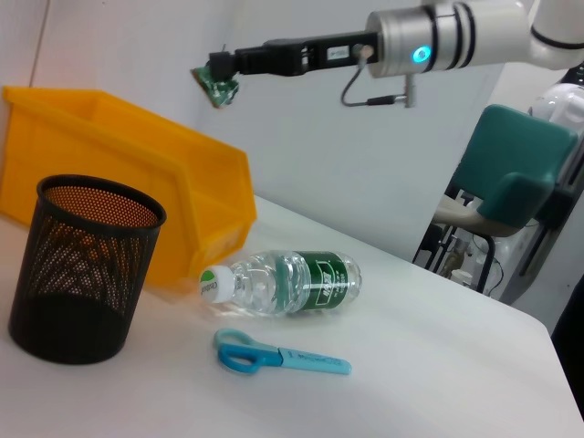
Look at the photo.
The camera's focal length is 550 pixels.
[request] The green chair at (x=511, y=187) and the yellow bin at (x=138, y=174): which is further from the camera?
[reply] The green chair
[request] Is the distance from the camera to the spot at pixel (x=526, y=135) smaller than the distance from the camera to the pen holder at (x=78, y=265)? Reply YES or NO.
[reply] NO
[request] Please report the distance between the lens and the spot at pixel (x=136, y=15). [inches] A rough figure will do. Spell it out.
[reply] Twenty-four inches
